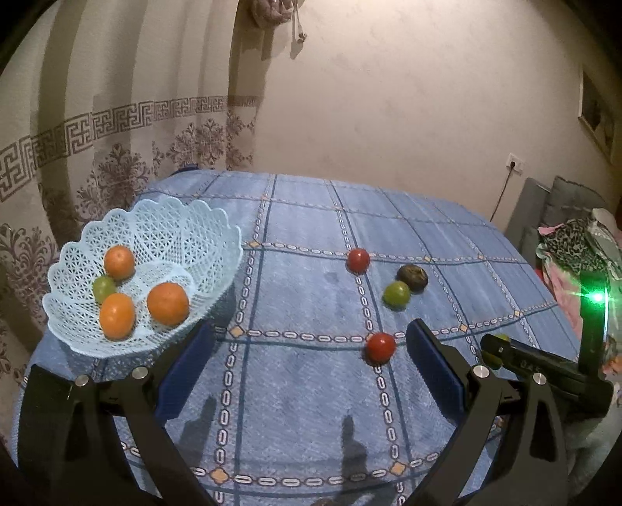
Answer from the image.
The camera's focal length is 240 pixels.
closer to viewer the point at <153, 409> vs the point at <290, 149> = point at <153, 409>
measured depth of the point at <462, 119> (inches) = 35.5
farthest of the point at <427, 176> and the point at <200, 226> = point at <427, 176>
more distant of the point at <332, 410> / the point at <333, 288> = point at <333, 288>
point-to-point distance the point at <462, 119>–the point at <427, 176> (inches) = 15.5
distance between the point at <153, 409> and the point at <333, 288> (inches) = 8.8
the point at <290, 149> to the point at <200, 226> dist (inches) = 36.4
